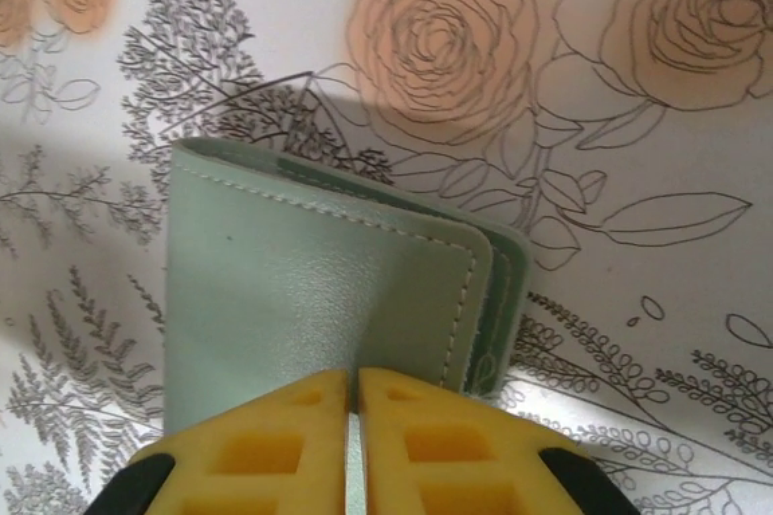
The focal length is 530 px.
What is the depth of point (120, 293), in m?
0.159
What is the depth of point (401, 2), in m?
0.099
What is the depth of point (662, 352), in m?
0.088
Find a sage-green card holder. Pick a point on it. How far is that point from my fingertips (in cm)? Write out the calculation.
Where the fingertips would meet: pixel (354, 392), depth ≈ 9.3 cm
Sage-green card holder: pixel (309, 267), depth ≈ 9.4 cm
Forward = object depth − fingertip depth = 9.4 − 9.3 = 0.1 cm
Right of the fingertips ≈ -0.8 cm
Down from the fingertips ≈ -2.2 cm
Total distance = √(forward² + right² + down²) = √(0.1² + (-0.8)² + (-2.2)²) = 2.3 cm
